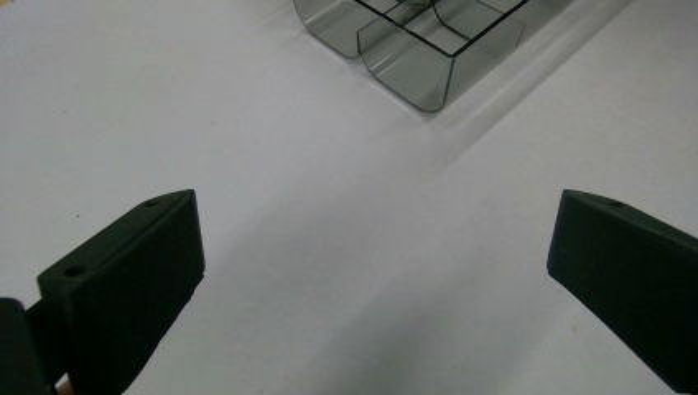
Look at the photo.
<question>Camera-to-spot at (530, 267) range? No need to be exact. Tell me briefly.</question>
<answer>15 cm from the camera.</answer>
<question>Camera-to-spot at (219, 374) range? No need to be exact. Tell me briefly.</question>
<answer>14 cm from the camera.</answer>
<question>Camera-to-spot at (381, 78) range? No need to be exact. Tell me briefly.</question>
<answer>20 cm from the camera.</answer>
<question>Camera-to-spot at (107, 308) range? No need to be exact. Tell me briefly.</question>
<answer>6 cm from the camera.</answer>
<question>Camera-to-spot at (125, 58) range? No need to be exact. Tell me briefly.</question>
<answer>24 cm from the camera.</answer>
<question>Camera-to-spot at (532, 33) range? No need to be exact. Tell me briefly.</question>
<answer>21 cm from the camera.</answer>
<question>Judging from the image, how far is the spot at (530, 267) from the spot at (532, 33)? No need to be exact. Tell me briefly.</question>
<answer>14 cm</answer>
